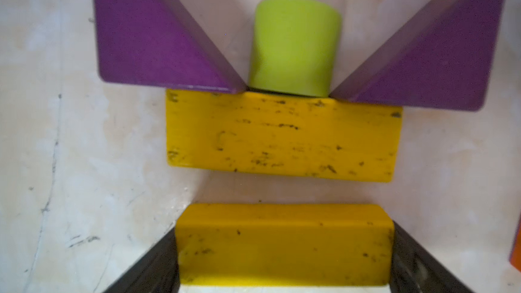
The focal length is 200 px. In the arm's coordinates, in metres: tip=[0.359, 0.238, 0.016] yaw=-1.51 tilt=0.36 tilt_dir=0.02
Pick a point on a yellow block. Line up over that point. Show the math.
Yellow block: at (282, 245)
Going straight down, the gripper lands at: (277, 239)
Error right in the image ~ 0.001 m
Error up in the image ~ 0.006 m, ignoring height (the point only appears below the landing spot because of the viewpoint)
Image right, in the arm's axes = (cos(yaw), sin(yaw)) = (cos(-1.51), sin(-1.51)) = (0.061, -0.998)
Image up, in the arm's axes = (-sin(yaw), cos(yaw)) = (0.998, 0.061)
Move = error right * image right + error up * image up = 0.001 * (0.061, -0.998) + 0.006 * (0.998, 0.061) = (0.006, -0.001) m
Target = tip + move = (0.359, 0.238) + (0.006, -0.001) = (0.365, 0.237) m
Distance to move = sqrt(0.006**2 + (-0.001)**2) = 0.006 m
Lined up before moving (within 0.02 m)? 0.006 < 0.02, so yes
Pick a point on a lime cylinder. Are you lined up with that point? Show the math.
Lime cylinder: at (294, 44)
Going straight down, the gripper lands at: (277, 239)
Error right in the image ~ 0.005 m
Error up in the image ~ 0.078 m
Image right, in the arm's axes = (cos(yaw), sin(yaw)) = (cos(-1.51), sin(-1.51)) = (0.061, -0.998)
Image up, in the arm's axes = (-sin(yaw), cos(yaw)) = (0.998, 0.061)
Move = error right * image right + error up * image up = 0.005 * (0.061, -0.998) + 0.078 * (0.998, 0.061) = (0.078, 0.000) m
Target = tip + move = (0.359, 0.238) + (0.078, 0.000) = (0.437, 0.238) m
Distance to move = sqrt(0.078**2 + 0.000**2) = 0.078 m
Lined up (within 0.02 m)? 0.078 >= 0.02, so no
